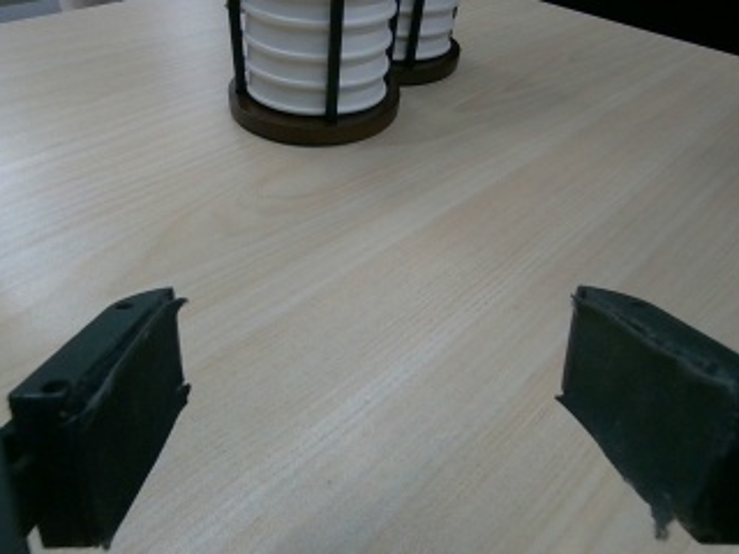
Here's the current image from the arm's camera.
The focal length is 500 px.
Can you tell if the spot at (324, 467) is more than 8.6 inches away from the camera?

No

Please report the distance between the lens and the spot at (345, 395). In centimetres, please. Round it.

~17 centimetres

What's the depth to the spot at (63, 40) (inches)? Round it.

~15 inches

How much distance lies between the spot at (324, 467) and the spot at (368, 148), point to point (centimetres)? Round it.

~19 centimetres

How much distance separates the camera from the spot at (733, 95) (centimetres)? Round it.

~38 centimetres

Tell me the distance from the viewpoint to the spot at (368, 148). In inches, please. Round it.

~11 inches

